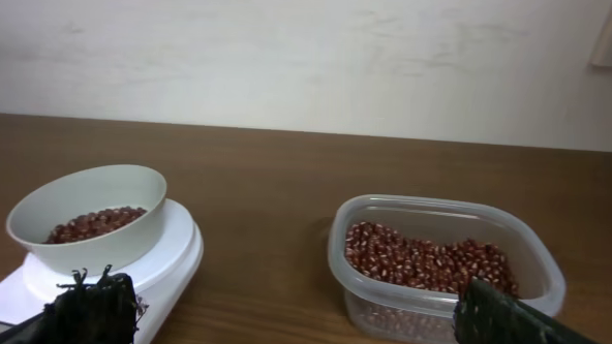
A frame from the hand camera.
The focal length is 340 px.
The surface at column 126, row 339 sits 4 inches from the camera.
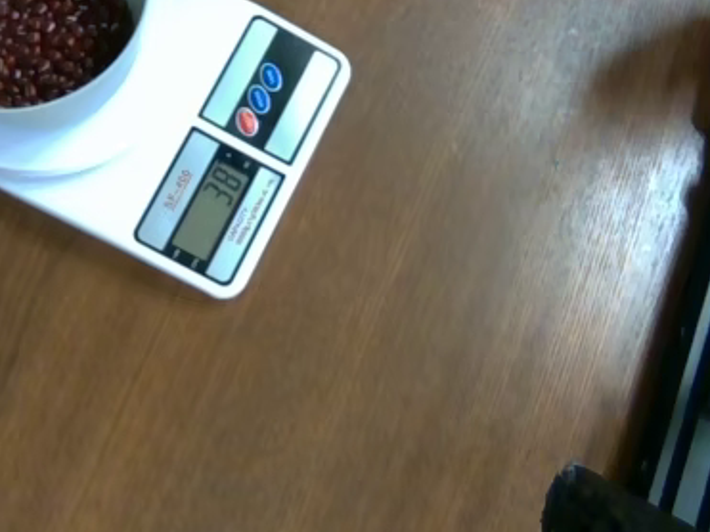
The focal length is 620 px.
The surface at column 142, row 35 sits 11 inches from the camera.
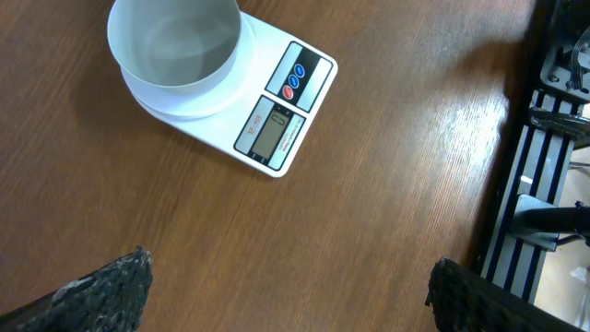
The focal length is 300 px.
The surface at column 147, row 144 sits 13 inches from the camera.
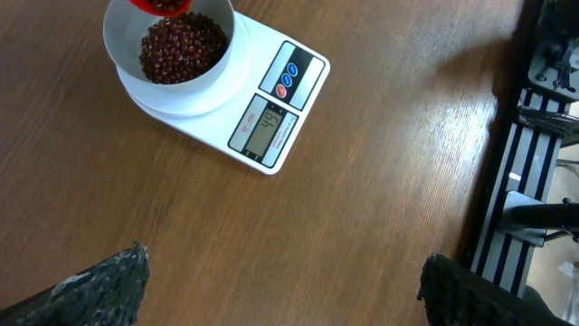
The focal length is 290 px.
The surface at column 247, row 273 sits 12 inches from the camera.
